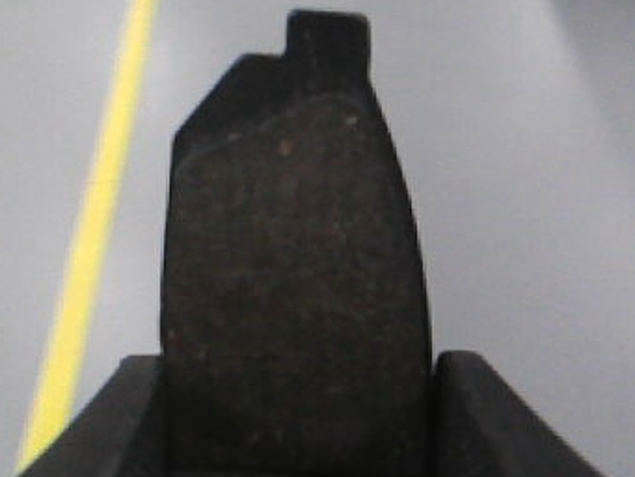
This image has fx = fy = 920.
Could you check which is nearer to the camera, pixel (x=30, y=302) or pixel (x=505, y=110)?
Pixel (x=30, y=302), by the look of it.
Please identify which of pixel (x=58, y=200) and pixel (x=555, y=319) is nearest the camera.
Pixel (x=555, y=319) is closer.
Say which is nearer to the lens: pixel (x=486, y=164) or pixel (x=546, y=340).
Pixel (x=546, y=340) is nearer the lens.
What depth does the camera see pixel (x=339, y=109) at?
12 cm, roughly.
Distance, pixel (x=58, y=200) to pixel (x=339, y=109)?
175 cm or so.
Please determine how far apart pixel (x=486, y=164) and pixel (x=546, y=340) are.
It comes to 44 cm.
